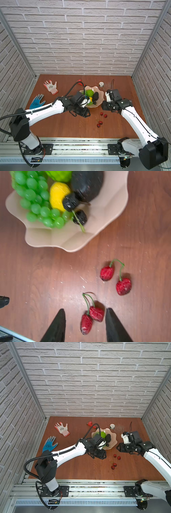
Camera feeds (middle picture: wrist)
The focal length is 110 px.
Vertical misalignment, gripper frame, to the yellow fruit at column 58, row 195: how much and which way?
That's 3.0 inches up, gripper frame.
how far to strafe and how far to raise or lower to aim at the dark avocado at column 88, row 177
Move 0.2 inches right and 4.1 inches up to align with the dark avocado at column 88, row 177.
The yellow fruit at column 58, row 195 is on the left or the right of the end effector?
Confirmed: left.
